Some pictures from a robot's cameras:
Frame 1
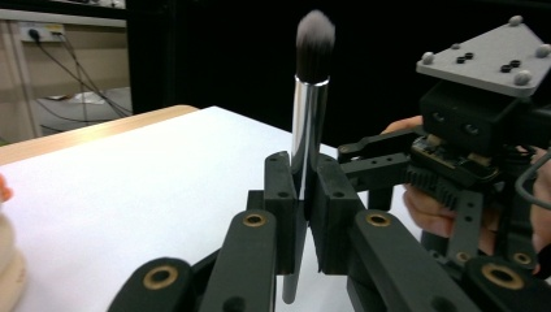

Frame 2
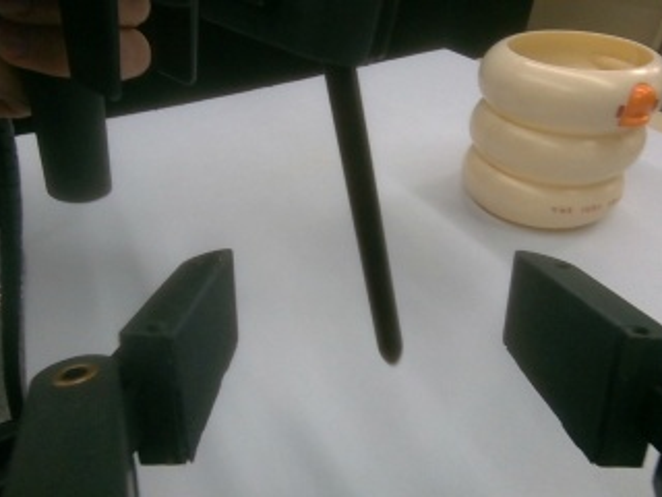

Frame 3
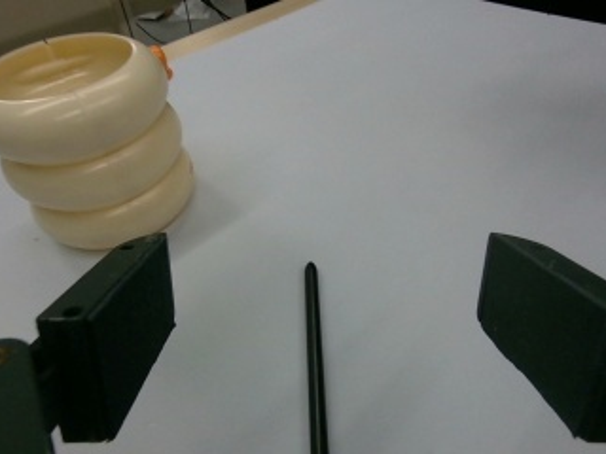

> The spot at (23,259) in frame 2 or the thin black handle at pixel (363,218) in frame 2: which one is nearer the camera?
thin black handle at pixel (363,218) in frame 2
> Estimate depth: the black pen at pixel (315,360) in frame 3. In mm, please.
192
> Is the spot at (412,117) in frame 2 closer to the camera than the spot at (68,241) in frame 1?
no
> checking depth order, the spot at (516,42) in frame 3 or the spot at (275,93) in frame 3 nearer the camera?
spot at (275,93) in frame 3
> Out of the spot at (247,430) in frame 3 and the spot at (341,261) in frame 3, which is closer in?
spot at (247,430) in frame 3
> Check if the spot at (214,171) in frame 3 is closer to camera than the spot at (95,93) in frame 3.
no
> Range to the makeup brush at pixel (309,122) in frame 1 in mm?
81
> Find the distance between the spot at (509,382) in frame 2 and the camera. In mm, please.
204
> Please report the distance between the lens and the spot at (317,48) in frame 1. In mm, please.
68
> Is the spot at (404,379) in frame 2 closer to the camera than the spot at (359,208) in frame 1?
no
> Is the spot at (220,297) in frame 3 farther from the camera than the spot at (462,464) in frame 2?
yes
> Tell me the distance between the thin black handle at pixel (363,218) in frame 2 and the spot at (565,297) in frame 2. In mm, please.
49
